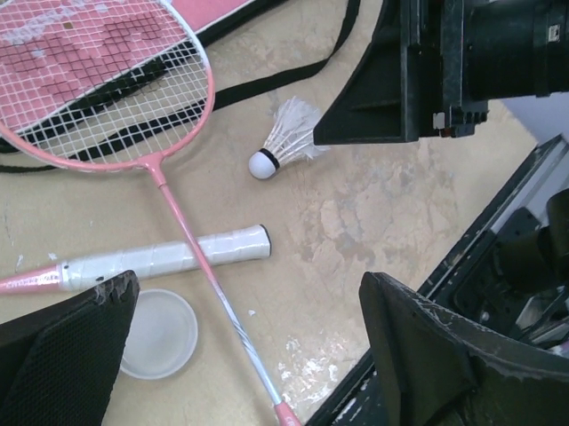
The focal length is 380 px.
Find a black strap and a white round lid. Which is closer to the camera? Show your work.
Black strap: at (242, 92), depth ~ 40.9 cm
White round lid: at (163, 335), depth ~ 29.5 cm
Compare the depths: 29.5 < 40.9
Closer: white round lid
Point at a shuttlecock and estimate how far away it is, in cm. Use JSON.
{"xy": [289, 146], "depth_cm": 38.7}
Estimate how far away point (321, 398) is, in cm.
32.1
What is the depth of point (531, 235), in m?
0.400
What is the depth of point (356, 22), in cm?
54.2
